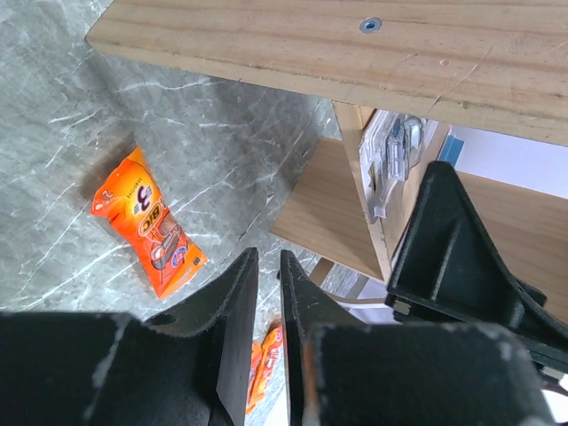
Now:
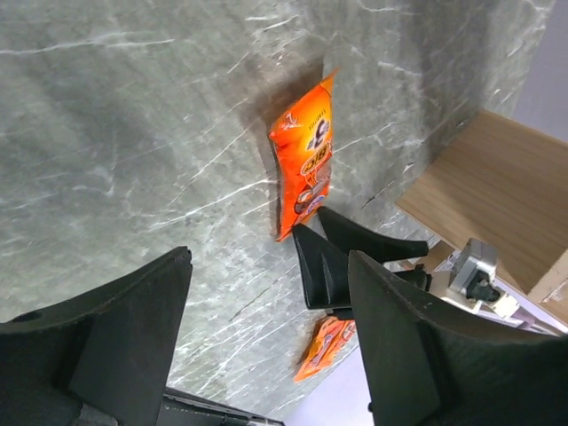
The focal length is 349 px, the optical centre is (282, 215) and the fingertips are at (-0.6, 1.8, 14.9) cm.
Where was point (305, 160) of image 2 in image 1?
[138, 223]
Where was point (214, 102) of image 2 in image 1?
[40, 193]
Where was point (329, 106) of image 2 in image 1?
[146, 174]
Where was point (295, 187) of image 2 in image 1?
[142, 248]
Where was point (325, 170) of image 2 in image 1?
[169, 225]
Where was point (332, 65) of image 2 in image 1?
[153, 137]
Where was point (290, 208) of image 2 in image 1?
[149, 266]
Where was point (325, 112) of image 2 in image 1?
[141, 179]
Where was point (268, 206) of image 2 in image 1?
[133, 268]
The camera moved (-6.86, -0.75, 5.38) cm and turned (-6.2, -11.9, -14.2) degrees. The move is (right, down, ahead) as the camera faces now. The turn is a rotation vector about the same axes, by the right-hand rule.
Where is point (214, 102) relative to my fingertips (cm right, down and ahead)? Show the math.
In image 1: (40, 193)
Lens distortion: small
With the camera's turn undone = (40, 193) rotated by (6.2, 11.9, 14.2) degrees = (146, 114)
Shift in x = 146 - 214 = -68 px
Pixels from centre = 146 - 282 = -136 px
Depth = (focal length * move right - pixels from centre * move ahead) / shift = (349 * (-6.86) - (-136) * 5.38) / (-68) = (-2394.14 - (-731.68)) / (-68) = -1662.46 / (-68) = 24.4 cm
Right of the camera = (x - centre x) * depth / focal length = (214 - 282) * 24.4 / 349 = -4.8 cm
Down from the camera = (y - centre y) * depth / focal length = (102 - 215) * 24.4 / 349 = -7.9 cm
Offset = (right, down, depth) - fingertips = (-4.8, -7.9, 24.4) - (-0.6, 1.8, 14.9) = (-4.2, -9.7, 9.5) cm
Would closing now pinch that exact spot? no
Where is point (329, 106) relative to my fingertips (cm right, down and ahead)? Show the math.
In image 1: (146, 174)
Lens distortion: small
With the camera's turn undone = (146, 174) rotated by (6.2, 11.9, 14.2) degrees = (240, 116)
Shift in x = 240 - 329 = -89 px
Pixels from centre = 240 - 282 = -42 px
Depth = (focal length * move right - pixels from centre * move ahead) / shift = (349 * (-6.86) - (-42) * 5.38) / (-89) = (-2394.14 - (-225.96)) / (-89) = -2168.18 / (-89) = 24.4 cm
Right of the camera = (x - centre x) * depth / focal length = (329 - 282) * 24.4 / 349 = 3.3 cm
Down from the camera = (y - centre y) * depth / focal length = (106 - 215) * 24.4 / 349 = -7.6 cm
Offset = (right, down, depth) - fingertips = (3.3, -7.6, 24.4) - (-0.6, 1.8, 14.9) = (3.9, -9.4, 9.5) cm
Would closing now pinch that exact spot? no
